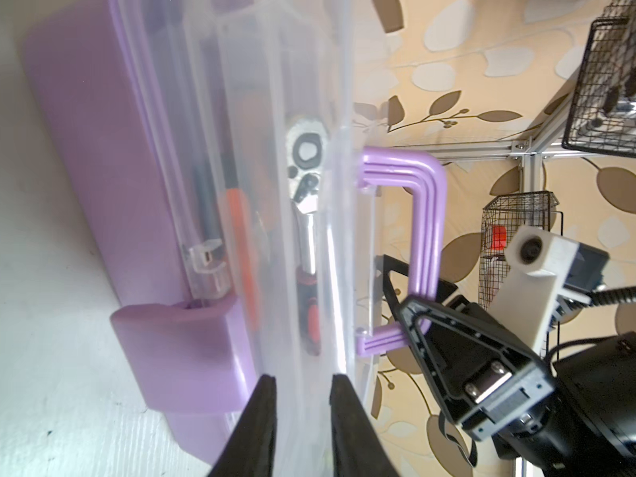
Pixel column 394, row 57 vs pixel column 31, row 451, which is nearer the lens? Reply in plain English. Pixel column 31, row 451 sits closer.
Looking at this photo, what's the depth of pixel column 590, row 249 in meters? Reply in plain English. Looks like 0.189 m.
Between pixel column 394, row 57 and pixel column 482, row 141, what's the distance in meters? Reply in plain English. Just about 0.376 m.
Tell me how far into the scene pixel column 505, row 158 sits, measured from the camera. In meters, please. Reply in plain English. Estimated at 0.689 m.
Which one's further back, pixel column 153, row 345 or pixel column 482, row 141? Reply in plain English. Pixel column 482, row 141, it's more distant.
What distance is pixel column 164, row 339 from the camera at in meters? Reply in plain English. Its depth is about 0.100 m.
